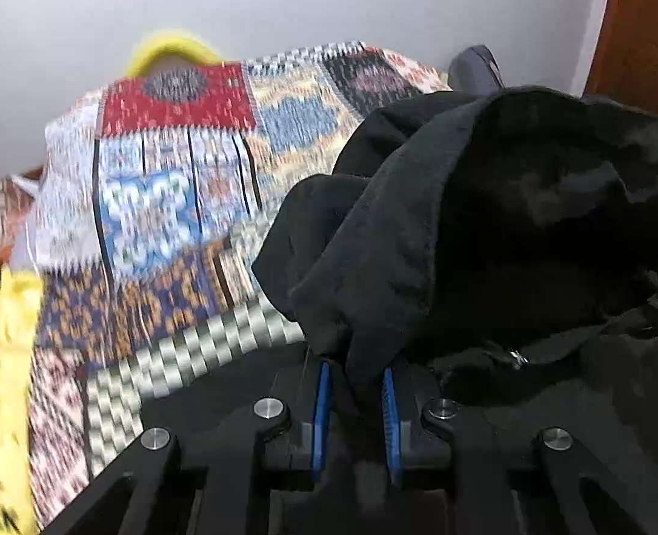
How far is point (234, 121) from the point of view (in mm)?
531

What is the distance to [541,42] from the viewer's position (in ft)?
4.602

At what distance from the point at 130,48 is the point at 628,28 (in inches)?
88.36

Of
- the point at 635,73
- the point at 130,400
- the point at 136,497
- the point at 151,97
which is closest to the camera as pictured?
the point at 136,497

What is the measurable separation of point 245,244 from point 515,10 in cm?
172.1

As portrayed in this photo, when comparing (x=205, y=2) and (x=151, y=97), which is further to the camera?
(x=205, y=2)

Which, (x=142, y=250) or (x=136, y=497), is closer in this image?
(x=136, y=497)

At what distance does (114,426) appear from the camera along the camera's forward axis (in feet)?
0.947

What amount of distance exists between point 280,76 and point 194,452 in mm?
654

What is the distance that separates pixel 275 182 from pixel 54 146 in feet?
1.145

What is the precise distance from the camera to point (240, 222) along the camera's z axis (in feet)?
1.502

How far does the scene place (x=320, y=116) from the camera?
1.787ft

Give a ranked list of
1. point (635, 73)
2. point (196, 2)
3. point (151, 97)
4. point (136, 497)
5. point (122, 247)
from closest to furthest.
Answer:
point (136, 497) → point (122, 247) → point (151, 97) → point (196, 2) → point (635, 73)

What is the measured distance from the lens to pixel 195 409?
25.4 centimetres

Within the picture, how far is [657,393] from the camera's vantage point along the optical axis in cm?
22.9

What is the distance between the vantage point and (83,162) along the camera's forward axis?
1.324 ft

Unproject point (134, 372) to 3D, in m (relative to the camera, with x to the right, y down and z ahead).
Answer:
(-0.196, 0.107, 0.326)

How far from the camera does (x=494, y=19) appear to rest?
126.5cm

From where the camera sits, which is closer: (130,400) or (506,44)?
(130,400)

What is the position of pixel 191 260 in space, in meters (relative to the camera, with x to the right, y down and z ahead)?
(-0.142, -0.006, 0.365)

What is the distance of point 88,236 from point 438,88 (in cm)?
64.5

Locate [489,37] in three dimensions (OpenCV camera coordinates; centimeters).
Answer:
(72.0, -104.1, 134.2)

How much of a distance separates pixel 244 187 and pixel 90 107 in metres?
0.286
